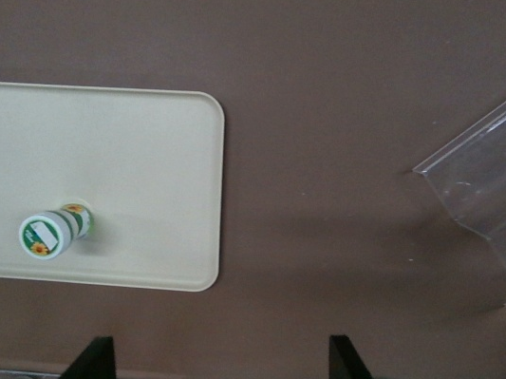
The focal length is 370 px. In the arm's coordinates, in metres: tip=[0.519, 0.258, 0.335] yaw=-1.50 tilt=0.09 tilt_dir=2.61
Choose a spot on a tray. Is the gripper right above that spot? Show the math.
Tray: pixel (146, 144)
Going straight down, the gripper lands at: (252, 200)
Offset right in the picture ≈ -0.139 m
Offset up in the picture ≈ 0.077 m
Picture right, in the arm's axes = (cos(yaw), sin(yaw)) = (cos(-1.50), sin(-1.50)) = (0.071, -0.997)
Picture up, in the arm's axes = (-sin(yaw), cos(yaw)) = (0.997, 0.071)
Move = offset right * picture right + offset up * picture up = -0.139 * (0.071, -0.997) + 0.077 * (0.997, 0.071) = (0.067, 0.144) m
Target = tip + move = (0.519, 0.258) + (0.067, 0.144) = (0.586, 0.402) m
Length of the move = sqrt(0.067^2 + 0.144^2) = 0.159 m
Lined up (within 0.02 m)? 0.159 >= 0.02, so no
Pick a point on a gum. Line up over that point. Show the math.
Gum: pixel (53, 233)
Going straight down, the gripper lands at: (252, 200)
Offset right in the picture ≈ -0.232 m
Offset up in the picture ≈ -0.021 m
Picture right, in the arm's axes = (cos(yaw), sin(yaw)) = (cos(-1.50), sin(-1.50)) = (0.071, -0.997)
Picture up, in the arm's axes = (-sin(yaw), cos(yaw)) = (0.997, 0.071)
Move = offset right * picture right + offset up * picture up = -0.232 * (0.071, -0.997) + (-0.021) * (0.997, 0.071) = (-0.037, 0.230) m
Target = tip + move = (0.519, 0.258) + (-0.037, 0.230) = (0.482, 0.488) m
Length of the move = sqrt((-0.037)^2 + 0.230^2) = 0.233 m
Already lined up (within 0.02 m)? 0.233 >= 0.02, so no
